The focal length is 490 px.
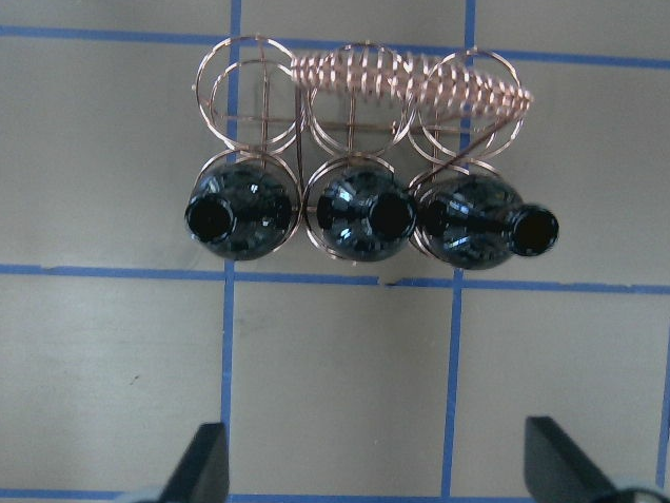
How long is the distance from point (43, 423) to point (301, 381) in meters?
0.27

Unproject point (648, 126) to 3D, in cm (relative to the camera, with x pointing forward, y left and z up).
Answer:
(50.3, -32.8, 13.1)

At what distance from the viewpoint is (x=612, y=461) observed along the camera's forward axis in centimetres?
52.9

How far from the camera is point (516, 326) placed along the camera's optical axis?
0.52 metres

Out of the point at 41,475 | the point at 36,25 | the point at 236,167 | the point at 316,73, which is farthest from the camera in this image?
the point at 41,475

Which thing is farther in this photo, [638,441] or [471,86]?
[638,441]

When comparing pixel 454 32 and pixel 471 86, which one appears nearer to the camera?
pixel 471 86

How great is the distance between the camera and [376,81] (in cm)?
18.2

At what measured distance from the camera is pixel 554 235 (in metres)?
0.25

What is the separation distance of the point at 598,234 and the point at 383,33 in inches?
12.06

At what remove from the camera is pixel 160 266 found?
1.643 feet

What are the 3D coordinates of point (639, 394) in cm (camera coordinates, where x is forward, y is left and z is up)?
(52.5, -33.2, -15.6)

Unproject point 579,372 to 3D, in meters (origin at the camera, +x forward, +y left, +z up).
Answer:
(0.521, -0.263, -0.130)

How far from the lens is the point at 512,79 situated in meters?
0.50

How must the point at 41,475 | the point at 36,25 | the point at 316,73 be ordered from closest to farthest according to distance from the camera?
the point at 316,73 < the point at 36,25 < the point at 41,475

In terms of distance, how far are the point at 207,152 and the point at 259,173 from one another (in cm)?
18.5

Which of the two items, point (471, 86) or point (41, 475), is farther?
point (41, 475)

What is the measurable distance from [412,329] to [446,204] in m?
0.20

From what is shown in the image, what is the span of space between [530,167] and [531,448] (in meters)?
0.42

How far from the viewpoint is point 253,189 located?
12.55 inches

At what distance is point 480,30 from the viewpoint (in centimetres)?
49.1

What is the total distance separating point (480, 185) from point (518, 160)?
192mm

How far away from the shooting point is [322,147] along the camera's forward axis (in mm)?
494
